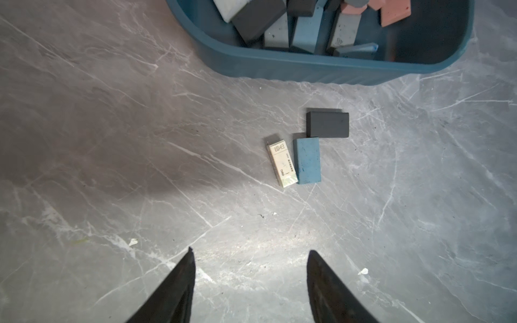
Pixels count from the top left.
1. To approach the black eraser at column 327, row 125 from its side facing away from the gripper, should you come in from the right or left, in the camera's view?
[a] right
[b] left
[a]
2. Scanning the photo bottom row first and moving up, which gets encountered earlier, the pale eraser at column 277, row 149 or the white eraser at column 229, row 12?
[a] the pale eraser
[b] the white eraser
[a]
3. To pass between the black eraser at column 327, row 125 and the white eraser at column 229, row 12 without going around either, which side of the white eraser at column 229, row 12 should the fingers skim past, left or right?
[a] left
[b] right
[b]
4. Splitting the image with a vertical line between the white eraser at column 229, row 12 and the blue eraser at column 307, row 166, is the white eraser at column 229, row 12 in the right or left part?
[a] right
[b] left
[b]
